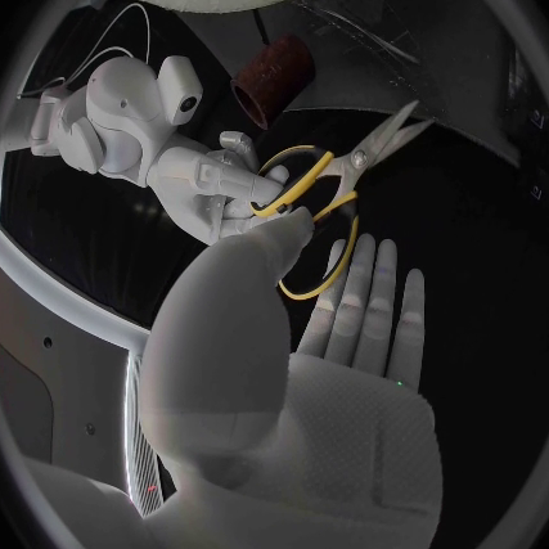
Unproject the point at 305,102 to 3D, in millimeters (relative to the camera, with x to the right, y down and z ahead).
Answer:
(57, -271, 273)

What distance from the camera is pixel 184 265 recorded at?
1236 millimetres

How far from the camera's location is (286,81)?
18.5 centimetres

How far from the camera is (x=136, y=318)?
131.1 cm

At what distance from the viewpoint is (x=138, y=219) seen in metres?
0.939

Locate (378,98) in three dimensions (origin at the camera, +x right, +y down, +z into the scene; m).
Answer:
(0.127, -0.176, 0.148)

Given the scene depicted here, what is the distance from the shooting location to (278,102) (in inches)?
7.91

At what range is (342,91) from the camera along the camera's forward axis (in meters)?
0.188

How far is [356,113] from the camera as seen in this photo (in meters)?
0.198

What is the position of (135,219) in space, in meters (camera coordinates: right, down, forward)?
(-0.931, -0.291, 0.930)

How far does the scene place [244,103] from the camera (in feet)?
0.766

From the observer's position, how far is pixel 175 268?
1223mm
